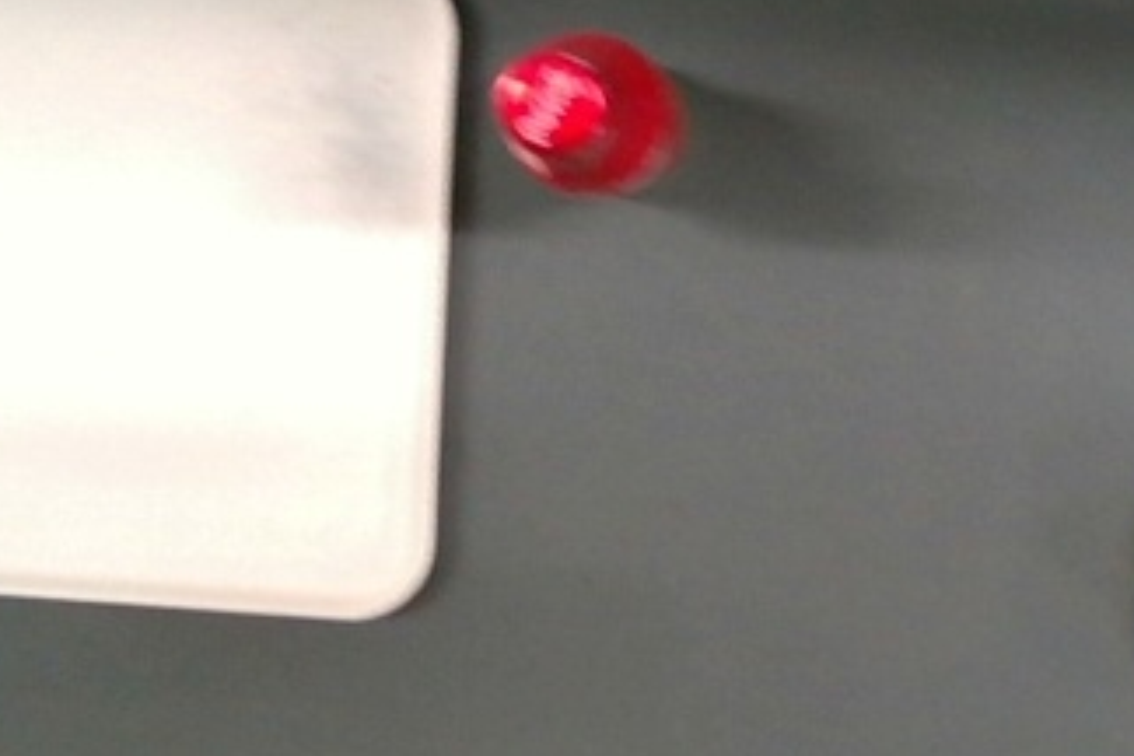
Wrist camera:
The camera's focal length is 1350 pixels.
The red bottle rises 18.2 cm from the table.
